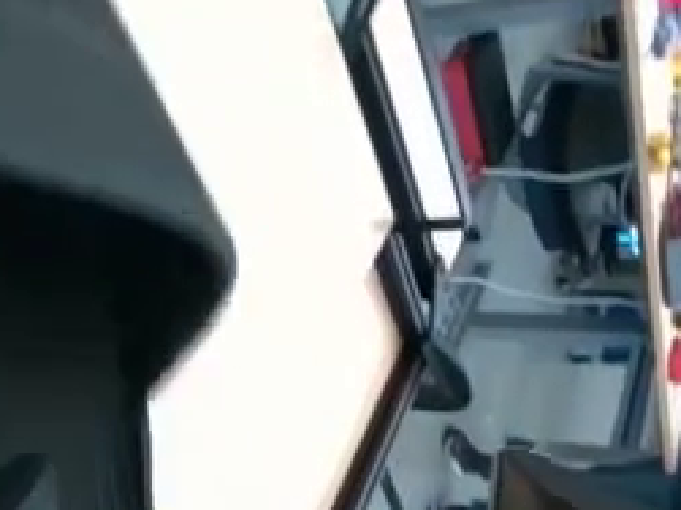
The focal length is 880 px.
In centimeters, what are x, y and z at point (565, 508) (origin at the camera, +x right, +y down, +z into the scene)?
(2.2, 2.5, 9.0)

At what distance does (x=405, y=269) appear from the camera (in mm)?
769

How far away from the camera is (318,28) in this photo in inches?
13.44

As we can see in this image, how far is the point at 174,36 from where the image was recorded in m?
0.261

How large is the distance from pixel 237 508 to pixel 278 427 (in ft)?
0.232

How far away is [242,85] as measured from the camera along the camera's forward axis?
0.971ft

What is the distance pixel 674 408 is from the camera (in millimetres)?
2496

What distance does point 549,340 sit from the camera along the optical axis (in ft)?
10.454

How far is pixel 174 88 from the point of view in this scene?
10.25 inches

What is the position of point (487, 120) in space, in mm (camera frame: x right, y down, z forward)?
(401, -377, 2664)

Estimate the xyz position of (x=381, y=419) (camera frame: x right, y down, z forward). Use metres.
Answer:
(0.031, 0.138, 0.739)

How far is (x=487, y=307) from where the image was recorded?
11.125 ft

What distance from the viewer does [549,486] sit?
9.5 cm

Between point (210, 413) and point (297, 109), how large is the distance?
25.4 cm
